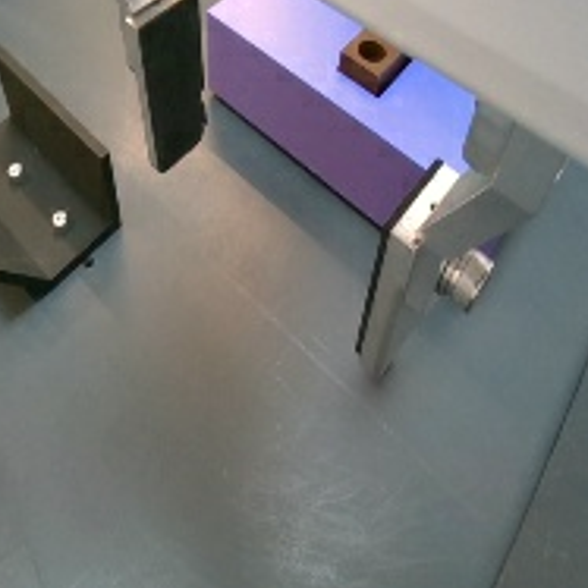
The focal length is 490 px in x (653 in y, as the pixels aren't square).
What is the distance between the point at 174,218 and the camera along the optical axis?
1.101 ft

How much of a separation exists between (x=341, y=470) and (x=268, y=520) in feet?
0.15

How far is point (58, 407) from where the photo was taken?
262 mm

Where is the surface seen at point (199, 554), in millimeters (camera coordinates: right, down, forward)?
(-47, 98, 237)

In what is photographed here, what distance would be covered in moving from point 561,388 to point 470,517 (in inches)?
3.70

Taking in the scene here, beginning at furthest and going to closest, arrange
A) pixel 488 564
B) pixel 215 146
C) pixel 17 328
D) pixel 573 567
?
pixel 215 146, pixel 17 328, pixel 488 564, pixel 573 567

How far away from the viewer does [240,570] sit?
23.6 cm

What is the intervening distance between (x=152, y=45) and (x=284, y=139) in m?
0.22

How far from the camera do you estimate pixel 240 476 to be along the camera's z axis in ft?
0.85

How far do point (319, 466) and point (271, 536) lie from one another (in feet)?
0.13

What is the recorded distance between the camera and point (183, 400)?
0.899 ft

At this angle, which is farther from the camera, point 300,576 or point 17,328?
point 17,328

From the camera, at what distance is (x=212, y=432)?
268 millimetres

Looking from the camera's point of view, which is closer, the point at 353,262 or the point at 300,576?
the point at 300,576

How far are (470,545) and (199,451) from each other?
5.77 inches

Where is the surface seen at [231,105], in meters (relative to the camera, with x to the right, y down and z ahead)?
(-0.050, -0.111, 0.389)

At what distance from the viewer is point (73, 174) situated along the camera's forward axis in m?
0.32

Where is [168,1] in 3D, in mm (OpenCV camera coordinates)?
(-39, -68, 152)

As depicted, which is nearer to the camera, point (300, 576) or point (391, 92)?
point (300, 576)

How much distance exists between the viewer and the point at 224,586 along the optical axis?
0.760 feet

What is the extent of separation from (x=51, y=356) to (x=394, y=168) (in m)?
0.23

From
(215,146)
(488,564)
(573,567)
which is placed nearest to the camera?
(573,567)

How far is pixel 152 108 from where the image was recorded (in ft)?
0.53
